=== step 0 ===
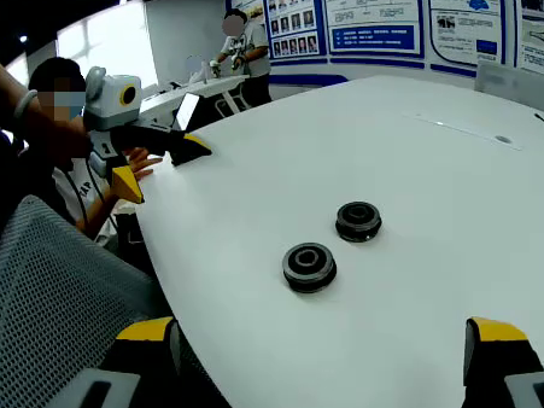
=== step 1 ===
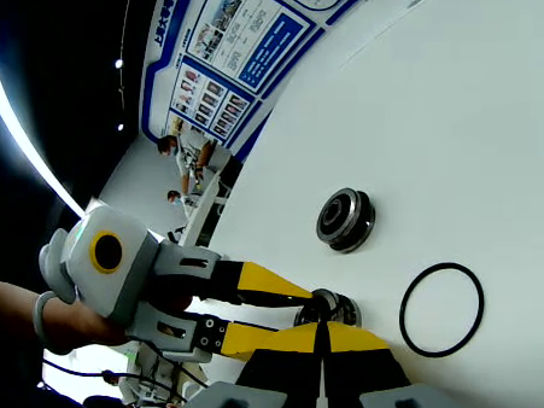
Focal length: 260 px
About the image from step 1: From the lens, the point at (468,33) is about 0.14 meters away.
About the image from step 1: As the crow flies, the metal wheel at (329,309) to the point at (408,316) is 0.04 meters.
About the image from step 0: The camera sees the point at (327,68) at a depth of 2.67 meters.
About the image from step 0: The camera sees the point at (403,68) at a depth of 1.93 meters.
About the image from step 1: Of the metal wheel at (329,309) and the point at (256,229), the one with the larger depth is the point at (256,229).
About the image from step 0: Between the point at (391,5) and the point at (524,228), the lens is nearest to the point at (524,228).
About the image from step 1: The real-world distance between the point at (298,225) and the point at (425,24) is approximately 0.30 meters.
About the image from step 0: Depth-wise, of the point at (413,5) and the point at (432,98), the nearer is the point at (432,98).
